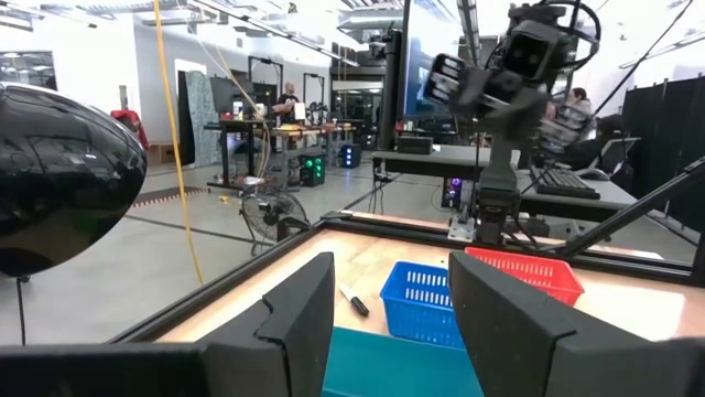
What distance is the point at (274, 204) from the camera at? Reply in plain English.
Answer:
From where the picture was taken, the point at (274, 204) is about 256.1 centimetres away.
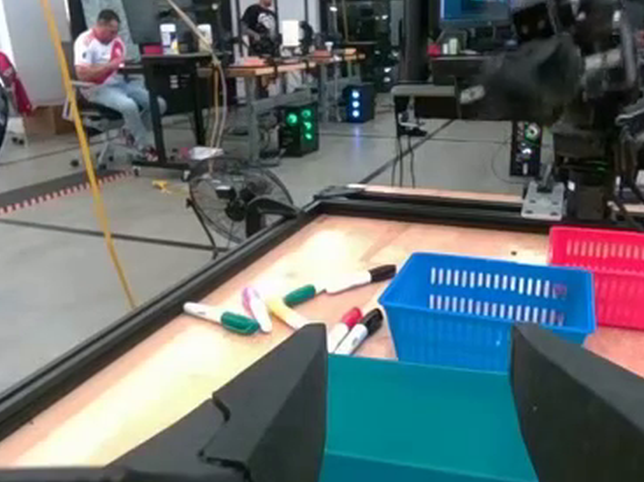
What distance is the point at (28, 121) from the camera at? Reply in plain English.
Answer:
From where the picture was taken, the point at (28, 121) is about 450.7 centimetres away.
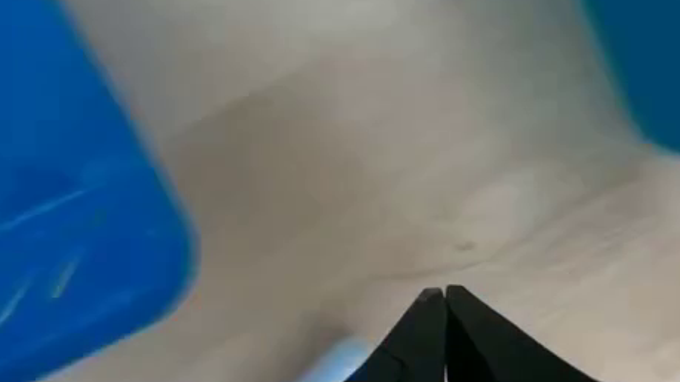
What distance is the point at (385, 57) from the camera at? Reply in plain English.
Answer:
From where the picture was taken, the point at (385, 57) is about 11.4 centimetres away.
